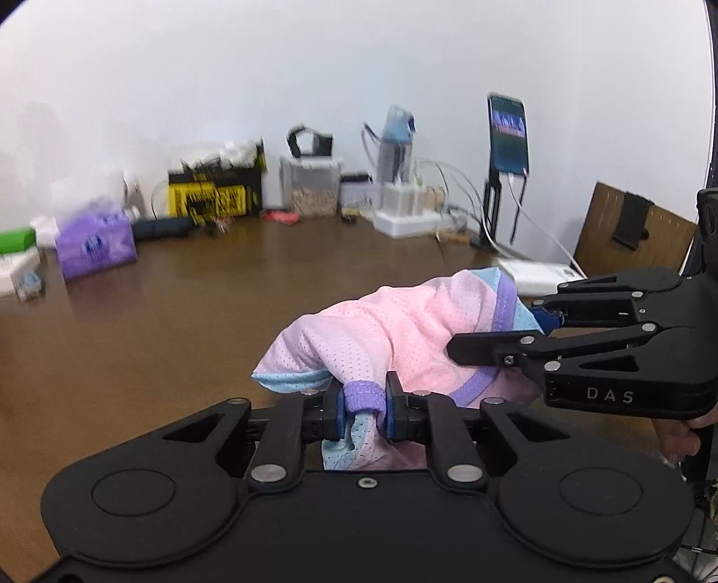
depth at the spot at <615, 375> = 10.4 cm
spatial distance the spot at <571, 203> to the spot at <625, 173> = 27.3 cm
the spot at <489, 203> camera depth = 58.8 cm
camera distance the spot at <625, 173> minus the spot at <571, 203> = -21.4 cm
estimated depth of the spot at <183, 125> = 56.5 cm
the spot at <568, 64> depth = 84.3 cm
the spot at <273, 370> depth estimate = 16.8 cm
